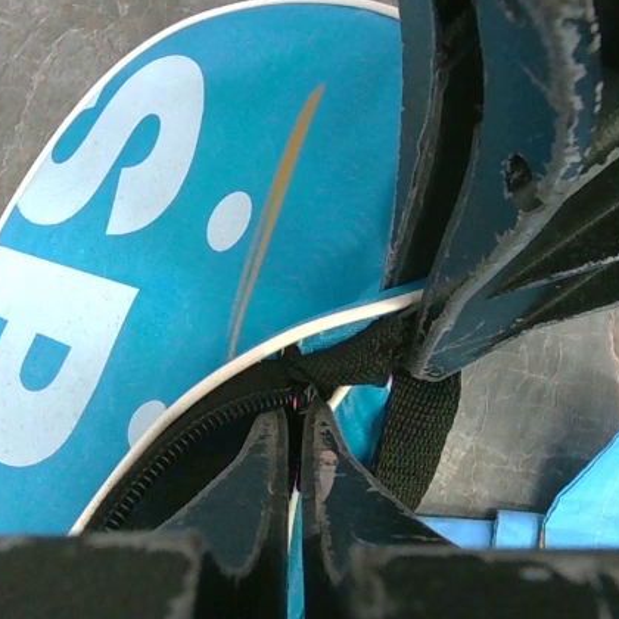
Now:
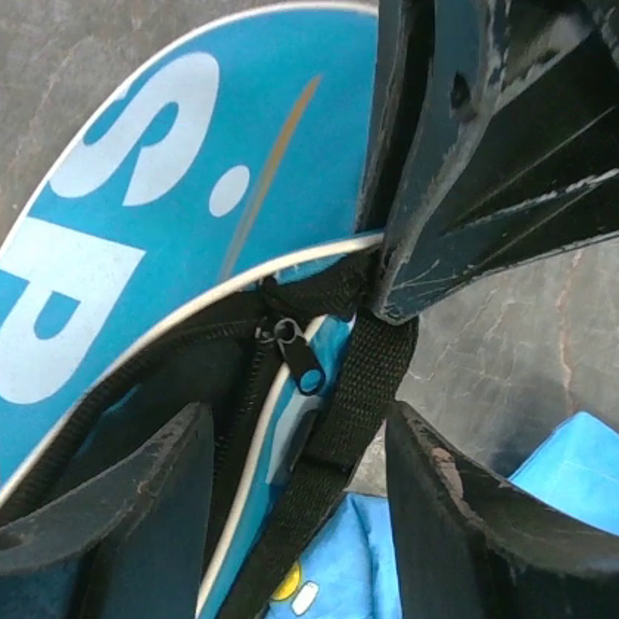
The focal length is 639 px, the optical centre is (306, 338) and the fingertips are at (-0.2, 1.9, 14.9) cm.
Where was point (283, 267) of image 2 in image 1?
[307, 335]
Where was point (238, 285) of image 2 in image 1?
[258, 356]
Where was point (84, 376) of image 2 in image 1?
[86, 435]
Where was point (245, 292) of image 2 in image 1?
[266, 362]
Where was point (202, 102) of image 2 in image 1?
[187, 115]
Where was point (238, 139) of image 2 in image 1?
[233, 160]
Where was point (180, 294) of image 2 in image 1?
[185, 341]
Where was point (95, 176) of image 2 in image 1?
[70, 199]
